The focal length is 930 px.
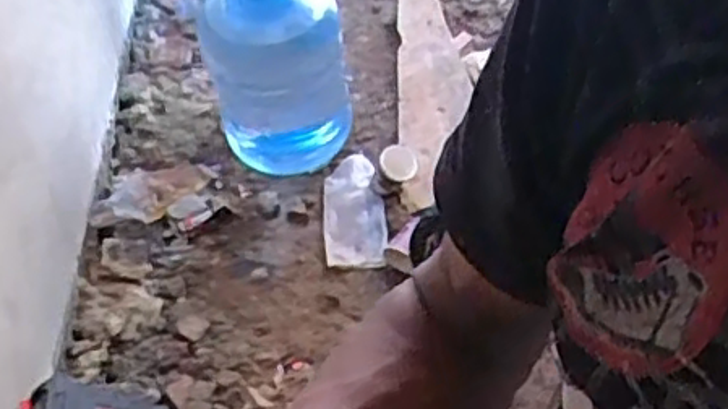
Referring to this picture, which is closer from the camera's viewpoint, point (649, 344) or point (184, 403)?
point (649, 344)

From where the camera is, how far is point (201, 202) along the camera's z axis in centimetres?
184.4

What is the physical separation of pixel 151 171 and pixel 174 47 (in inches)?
16.59

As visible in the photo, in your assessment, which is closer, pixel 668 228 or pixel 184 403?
pixel 668 228

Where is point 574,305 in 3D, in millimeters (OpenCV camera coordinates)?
(68, 33, 301)

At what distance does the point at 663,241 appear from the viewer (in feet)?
0.867

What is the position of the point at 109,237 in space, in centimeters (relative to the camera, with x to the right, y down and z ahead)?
(-48.0, 6.3, 174.4)

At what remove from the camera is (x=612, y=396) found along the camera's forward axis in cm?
29.2

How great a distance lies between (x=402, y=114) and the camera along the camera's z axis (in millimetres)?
1886

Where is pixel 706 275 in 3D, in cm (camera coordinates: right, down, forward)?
(9.3, 1.9, 25.3)

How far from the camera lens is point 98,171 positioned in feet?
6.147

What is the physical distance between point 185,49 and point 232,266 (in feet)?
2.088

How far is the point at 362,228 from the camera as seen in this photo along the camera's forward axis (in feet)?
5.653

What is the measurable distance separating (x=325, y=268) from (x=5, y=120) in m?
0.639

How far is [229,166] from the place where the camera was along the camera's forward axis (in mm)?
1892

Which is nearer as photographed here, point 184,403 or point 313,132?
point 184,403

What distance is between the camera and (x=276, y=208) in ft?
6.062

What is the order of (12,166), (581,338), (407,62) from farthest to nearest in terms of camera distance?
(407,62), (12,166), (581,338)

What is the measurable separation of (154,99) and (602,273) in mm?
1784

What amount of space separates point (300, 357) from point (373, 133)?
21.96 inches

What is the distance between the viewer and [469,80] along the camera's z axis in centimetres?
193.4

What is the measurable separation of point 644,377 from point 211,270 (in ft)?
4.995

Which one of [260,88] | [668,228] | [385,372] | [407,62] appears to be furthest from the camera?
[407,62]
